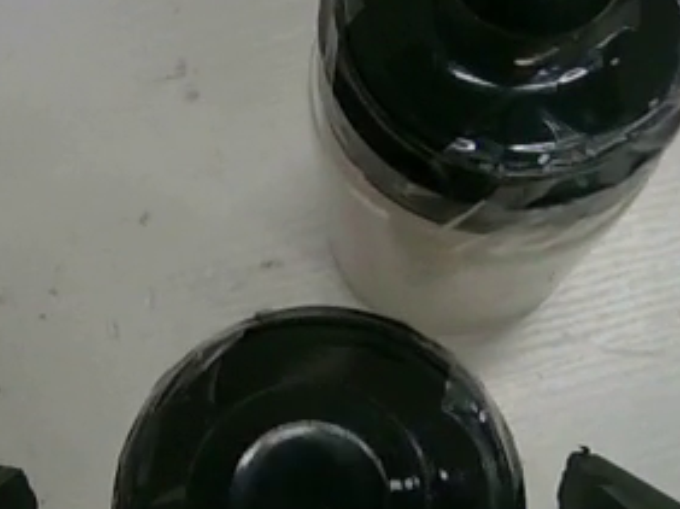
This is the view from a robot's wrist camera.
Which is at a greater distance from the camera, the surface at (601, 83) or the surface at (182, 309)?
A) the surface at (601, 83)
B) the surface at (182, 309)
B) the surface at (182, 309)

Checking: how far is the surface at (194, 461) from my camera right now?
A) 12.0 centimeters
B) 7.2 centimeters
A) 12.0 centimeters

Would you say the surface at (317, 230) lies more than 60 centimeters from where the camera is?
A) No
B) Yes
A) No

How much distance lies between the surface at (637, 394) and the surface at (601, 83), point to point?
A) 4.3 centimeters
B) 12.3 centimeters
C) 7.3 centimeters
B) 12.3 centimeters

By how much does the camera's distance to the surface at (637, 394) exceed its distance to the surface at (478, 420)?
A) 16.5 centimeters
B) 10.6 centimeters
B) 10.6 centimeters

